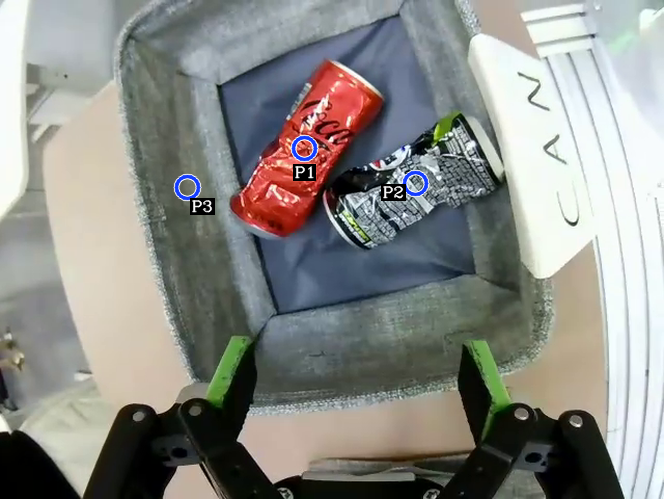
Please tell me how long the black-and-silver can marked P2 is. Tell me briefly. Somewhere around 0.108m.
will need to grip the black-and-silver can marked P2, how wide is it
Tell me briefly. Best guess: 0.044m.
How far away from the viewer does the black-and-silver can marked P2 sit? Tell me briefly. Maybe 0.223m.
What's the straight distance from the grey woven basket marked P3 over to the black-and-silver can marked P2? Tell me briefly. Roughly 0.168m.
